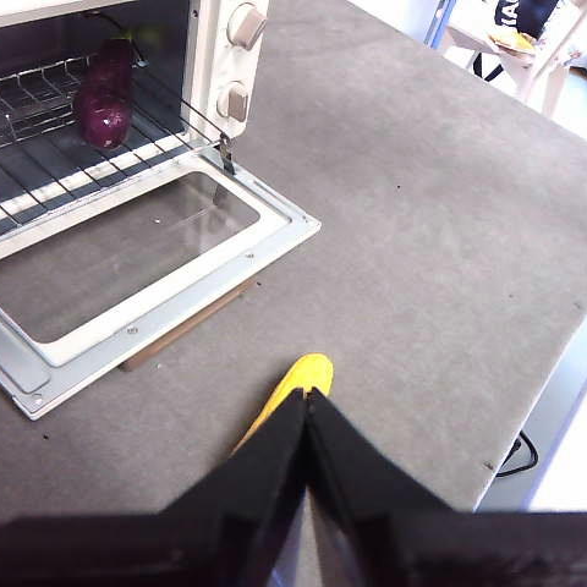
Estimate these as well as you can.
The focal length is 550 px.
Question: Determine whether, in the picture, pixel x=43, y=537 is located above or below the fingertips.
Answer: Below

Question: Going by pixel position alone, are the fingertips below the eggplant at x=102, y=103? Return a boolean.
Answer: True

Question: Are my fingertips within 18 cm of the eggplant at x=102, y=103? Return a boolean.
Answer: False

